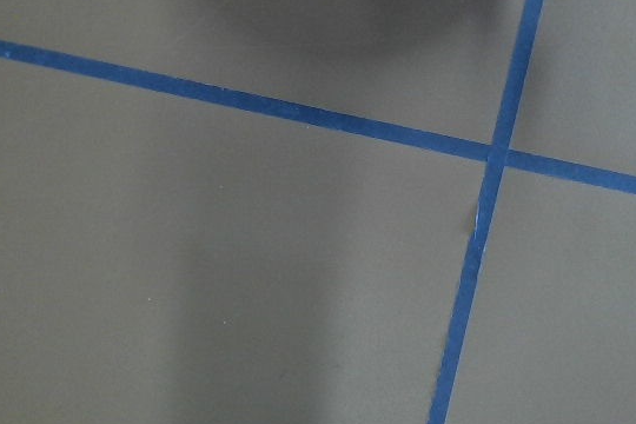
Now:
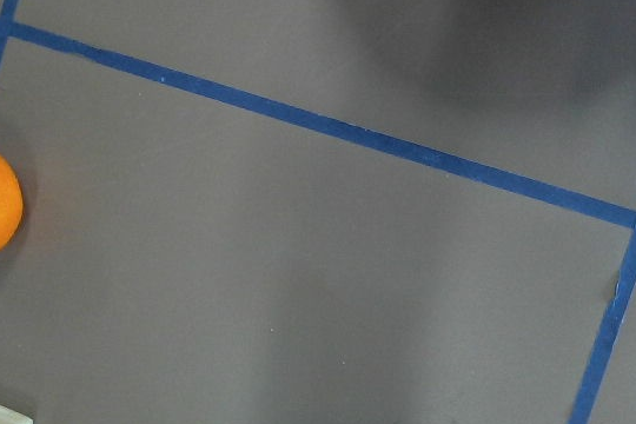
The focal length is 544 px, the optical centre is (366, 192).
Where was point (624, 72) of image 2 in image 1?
[465, 12]
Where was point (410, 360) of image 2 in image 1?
[290, 312]
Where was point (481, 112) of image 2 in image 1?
[334, 62]
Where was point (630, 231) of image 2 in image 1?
[484, 164]
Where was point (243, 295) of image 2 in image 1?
[116, 267]
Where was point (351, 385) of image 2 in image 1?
[235, 343]
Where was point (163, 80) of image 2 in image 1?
[8, 55]
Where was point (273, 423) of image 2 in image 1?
[162, 390]
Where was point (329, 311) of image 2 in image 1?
[205, 273]
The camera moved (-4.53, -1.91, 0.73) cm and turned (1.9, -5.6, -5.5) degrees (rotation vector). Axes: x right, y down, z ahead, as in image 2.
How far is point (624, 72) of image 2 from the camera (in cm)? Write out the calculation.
Same point in image 1: (465, 12)
Lens distortion: small
Without the rotation = (465, 12) rotated by (-1.9, 5.6, 5.5) degrees = (536, 41)
Disparity in x = 536 - 624 = -88 px
Pixels from centre = 536 - 366 = 170 px
Depth = (focal length · move right - pixels from centre · move ahead) / disparity = (544 · (-4.53) - 170 · 0.73) / (-88) = (-2464.32 - 124.1) / (-88) = -2588.42 / (-88) = 29.4 cm
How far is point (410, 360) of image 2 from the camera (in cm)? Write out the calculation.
Same point in image 1: (290, 312)
Lens distortion: small
Without the rotation = (290, 312) rotated by (-1.9, 5.6, 5.5) degrees = (331, 324)
Disparity in x = 331 - 410 = -79 px
Pixels from centre = 331 - 366 = -35 px
Depth = (focal length · move right - pixels from centre · move ahead) / disparity = (544 · (-4.53) - (-35) · 0.73) / (-79) = (-2464.32 - (-25.55)) / (-79) = -2438.77 / (-79) = 30.9 cm
